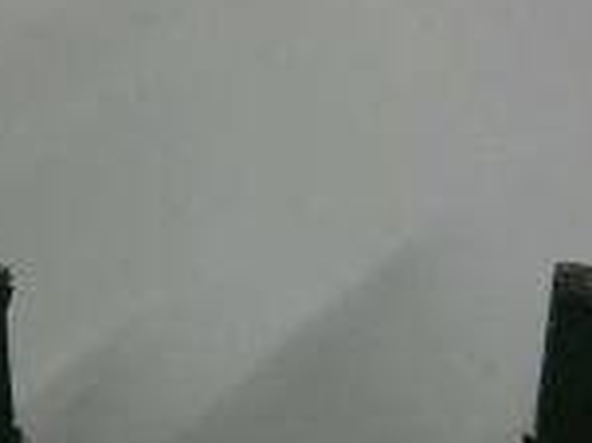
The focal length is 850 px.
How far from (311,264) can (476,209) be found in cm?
2.9

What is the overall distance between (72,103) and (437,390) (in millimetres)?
72

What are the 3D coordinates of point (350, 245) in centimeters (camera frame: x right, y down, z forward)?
(0.8, 0.4, 13.5)

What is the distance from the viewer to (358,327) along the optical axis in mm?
130

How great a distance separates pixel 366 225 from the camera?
13.7cm

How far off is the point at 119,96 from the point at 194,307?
37 mm

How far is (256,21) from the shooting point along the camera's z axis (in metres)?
0.15

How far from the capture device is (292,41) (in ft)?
0.48

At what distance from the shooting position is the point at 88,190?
130mm

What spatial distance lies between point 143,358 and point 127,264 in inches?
0.58

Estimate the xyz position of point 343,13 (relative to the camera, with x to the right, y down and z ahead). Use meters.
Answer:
(0.008, -0.036, 0.151)

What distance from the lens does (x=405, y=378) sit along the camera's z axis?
12.9 centimetres

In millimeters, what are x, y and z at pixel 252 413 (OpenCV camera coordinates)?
(-6, 28, 122)

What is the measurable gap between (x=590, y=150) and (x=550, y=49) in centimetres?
2.0

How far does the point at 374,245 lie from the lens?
0.14 meters

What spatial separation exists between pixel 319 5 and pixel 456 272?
52 millimetres

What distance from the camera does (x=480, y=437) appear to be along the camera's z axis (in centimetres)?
12.8

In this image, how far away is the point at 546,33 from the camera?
0.16 metres
